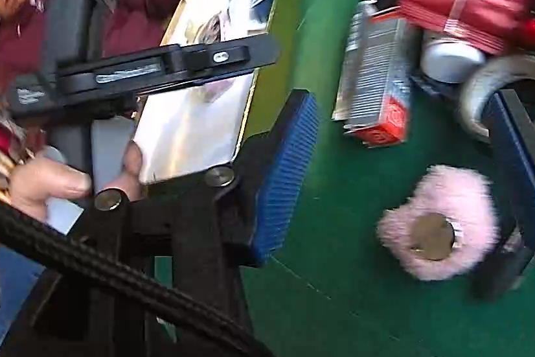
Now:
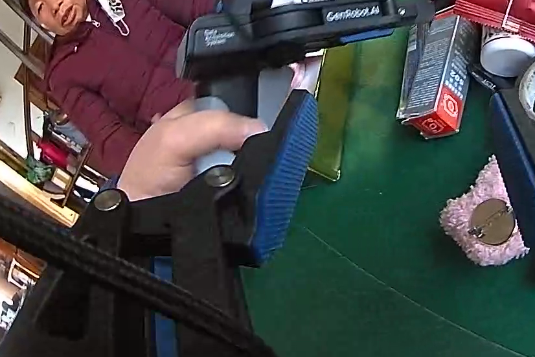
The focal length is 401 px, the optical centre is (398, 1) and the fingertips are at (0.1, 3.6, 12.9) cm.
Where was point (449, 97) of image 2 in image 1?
[392, 106]
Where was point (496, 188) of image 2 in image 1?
[437, 202]
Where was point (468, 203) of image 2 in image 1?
[406, 216]
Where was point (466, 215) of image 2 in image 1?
[404, 228]
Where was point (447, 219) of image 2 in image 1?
[384, 231]
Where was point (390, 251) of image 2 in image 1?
[334, 263]
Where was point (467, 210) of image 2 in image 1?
[405, 223]
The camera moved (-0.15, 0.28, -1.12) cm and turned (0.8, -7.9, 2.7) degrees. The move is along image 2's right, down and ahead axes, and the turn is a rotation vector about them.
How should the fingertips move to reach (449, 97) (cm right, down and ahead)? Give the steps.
In image 1: (392, 106)
Lens distortion: too large to triangulate
Depth by eye ≈ 23.0 cm
Right of the camera ≈ 3.0 cm
Down from the camera ≈ 5.7 cm
Offset = (right, down, depth) − fingertips = (3.0, 5.7, 23.0) − (0.1, 3.6, 12.9) = (2.9, 2.1, 10.1) cm
Would closing now pinch that exact spot? no
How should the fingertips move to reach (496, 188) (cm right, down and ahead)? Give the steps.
In image 1: (437, 202)
Lens distortion: significant, but it mostly cancels in the depth
Corrected for the turn = (437, 202) rotated by (-0.8, 7.9, -2.7) degrees = (504, 211)
Shift in y = 211 − 188 = 23 px
Pixels from centre = 211 − 1 = 210 px
Depth = (focal length × move down − pixels from centre × move ahead) ÷ shift = (401 × 0.28 − 210 × (-1.12)) ÷ 23 = (112.28 − (-235.2)) ÷ 23 = 347.48 ÷ 23 = 15.1 cm
Right of the camera ≈ 4.1 cm
Down from the camera ≈ 7.9 cm
Offset = (right, down, depth) − fingertips = (4.1, 7.9, 15.1) − (0.1, 3.6, 12.9) = (4.0, 4.3, 2.2) cm
Would closing now pinch that exact spot? no
